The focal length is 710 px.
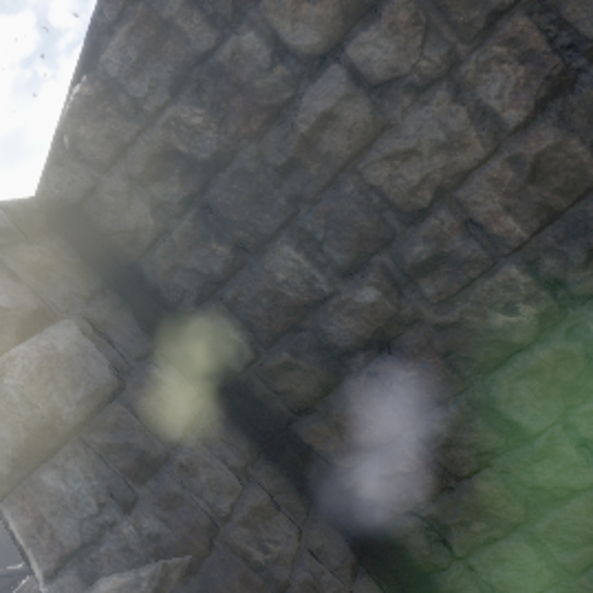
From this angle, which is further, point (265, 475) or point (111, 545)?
point (265, 475)

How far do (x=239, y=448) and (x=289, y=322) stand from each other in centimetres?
84

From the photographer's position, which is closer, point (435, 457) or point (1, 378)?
point (1, 378)

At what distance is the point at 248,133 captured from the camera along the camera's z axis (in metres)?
4.13

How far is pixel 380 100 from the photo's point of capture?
3.93 m

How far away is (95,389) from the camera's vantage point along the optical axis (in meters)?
3.60

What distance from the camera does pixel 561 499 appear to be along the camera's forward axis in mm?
4234

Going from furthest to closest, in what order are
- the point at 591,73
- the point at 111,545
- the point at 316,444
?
the point at 316,444 > the point at 591,73 > the point at 111,545

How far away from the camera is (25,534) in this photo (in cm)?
344

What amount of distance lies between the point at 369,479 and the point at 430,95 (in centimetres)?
230

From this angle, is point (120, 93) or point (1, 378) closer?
point (1, 378)

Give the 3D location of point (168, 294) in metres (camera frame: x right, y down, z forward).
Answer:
(-0.82, 0.02, 4.48)

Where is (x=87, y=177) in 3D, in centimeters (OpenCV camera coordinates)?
(-128, -69, 441)

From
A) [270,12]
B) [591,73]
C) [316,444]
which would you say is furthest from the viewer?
[316,444]

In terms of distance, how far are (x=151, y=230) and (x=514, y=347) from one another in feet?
7.44

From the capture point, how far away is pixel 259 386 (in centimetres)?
450

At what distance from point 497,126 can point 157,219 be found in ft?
6.50

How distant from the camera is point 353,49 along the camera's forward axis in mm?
3901

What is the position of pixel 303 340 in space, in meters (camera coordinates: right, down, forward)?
(0.03, 0.30, 4.36)

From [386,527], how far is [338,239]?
194 cm

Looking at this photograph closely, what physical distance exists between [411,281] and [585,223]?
3.08 ft

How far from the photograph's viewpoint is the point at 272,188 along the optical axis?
164 inches

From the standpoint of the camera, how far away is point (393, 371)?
428 cm
